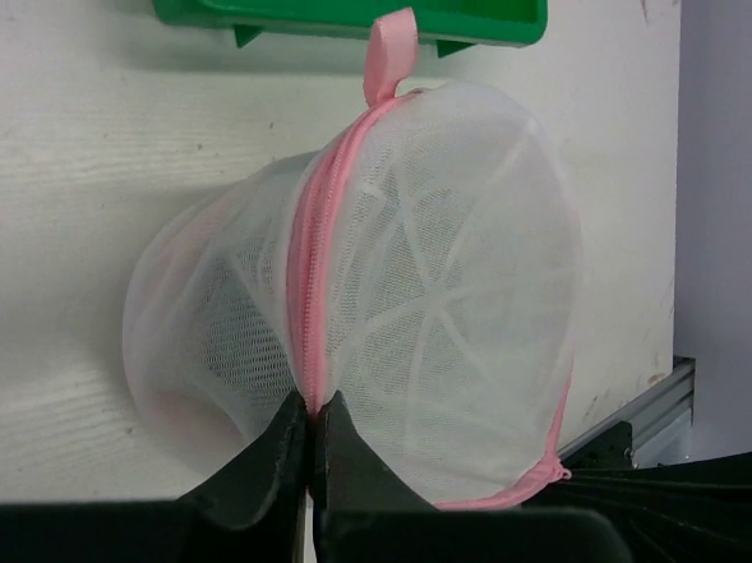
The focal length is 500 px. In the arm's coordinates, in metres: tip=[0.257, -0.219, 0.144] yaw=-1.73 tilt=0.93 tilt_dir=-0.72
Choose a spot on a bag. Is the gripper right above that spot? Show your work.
Bag: at (396, 267)
Going straight down, the gripper lands at: (182, 336)
Error right in the image ~ 0.041 m
Error up in the image ~ 0.037 m
Image right, in the arm's axes = (cos(yaw), sin(yaw)) = (cos(-1.73), sin(-1.73)) = (-0.159, -0.987)
Image up, in the arm's axes = (-sin(yaw), cos(yaw)) = (0.987, -0.159)
Move = error right * image right + error up * image up = 0.041 * (-0.159, -0.987) + 0.037 * (0.987, -0.159) = (0.030, -0.046) m
Goal = tip + move = (0.257, -0.219) + (0.030, -0.046) = (0.287, -0.265) m
Distance to move = sqrt(0.030**2 + (-0.046)**2) = 0.055 m
Lined up (within 0.02 m)? 0.055 >= 0.02, so no
